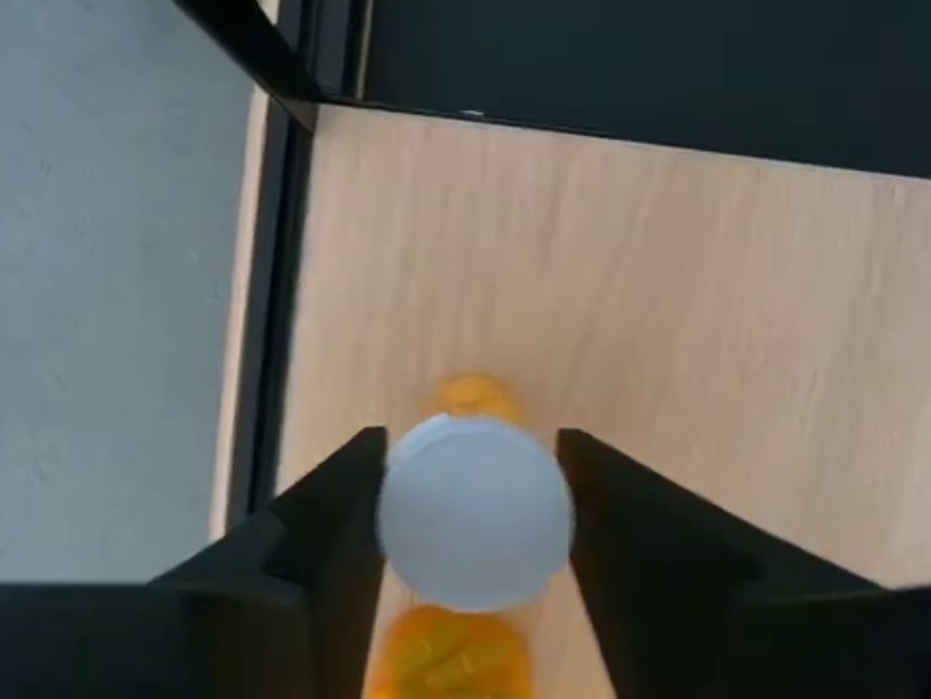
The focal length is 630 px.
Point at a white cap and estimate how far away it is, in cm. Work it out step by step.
Location: (476, 501)
Endpoints: (378, 504), (573, 525)
Apparent size = √((573 - 378)² + (525 - 504)²) = 196 px
Actual size ≈ 2.6 cm
Depth = focal length × actual size / apparent size = 630 × 2.6 / 196 = 8.4 cm
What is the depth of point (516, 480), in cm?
8.2
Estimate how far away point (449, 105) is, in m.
0.18
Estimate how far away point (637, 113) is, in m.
0.17
